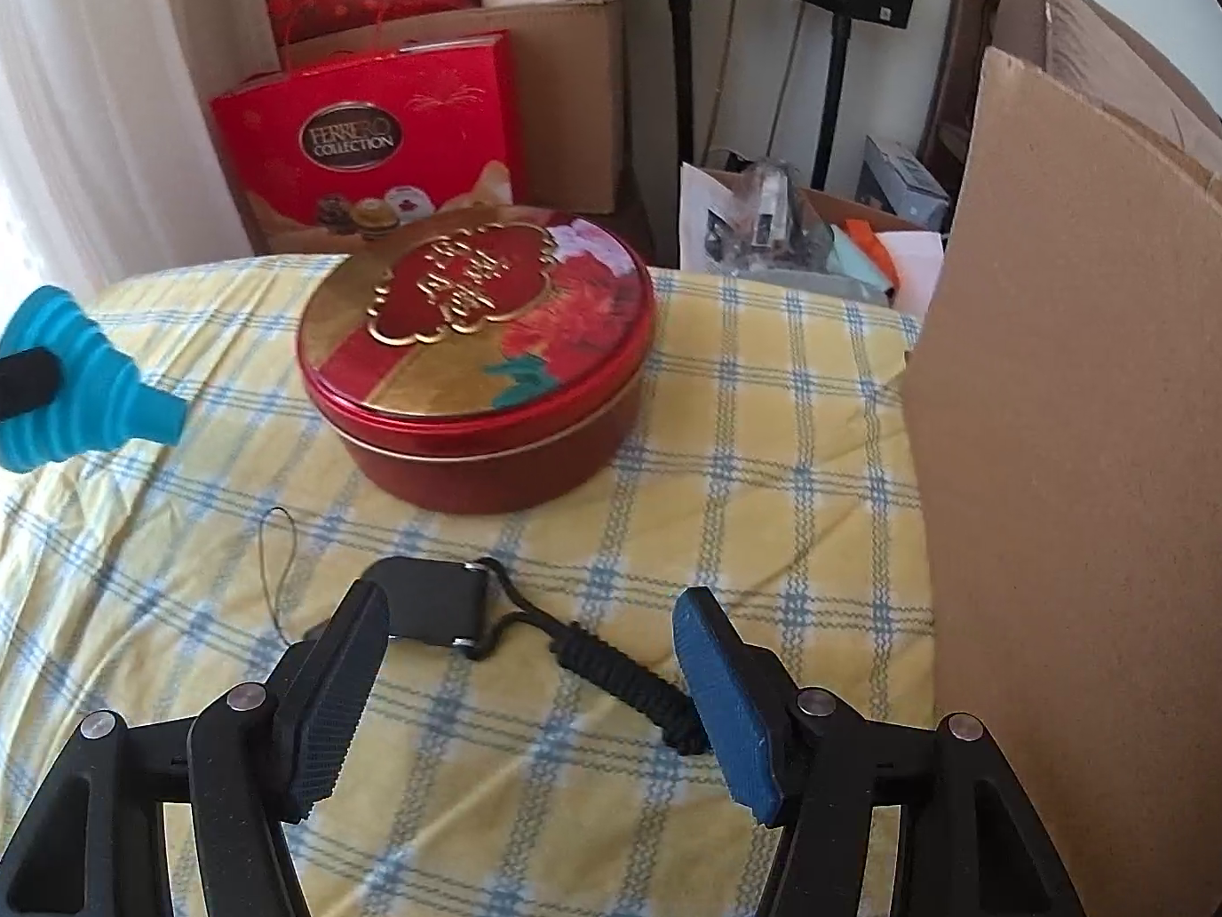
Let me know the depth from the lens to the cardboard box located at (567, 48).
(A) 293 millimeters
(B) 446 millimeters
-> B
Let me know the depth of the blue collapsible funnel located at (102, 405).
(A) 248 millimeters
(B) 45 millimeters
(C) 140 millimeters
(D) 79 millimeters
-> C
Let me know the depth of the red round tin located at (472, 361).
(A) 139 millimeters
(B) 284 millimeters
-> A
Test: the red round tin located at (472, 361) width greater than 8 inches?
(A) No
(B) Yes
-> A
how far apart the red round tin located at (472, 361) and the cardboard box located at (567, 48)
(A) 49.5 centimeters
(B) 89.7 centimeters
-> A
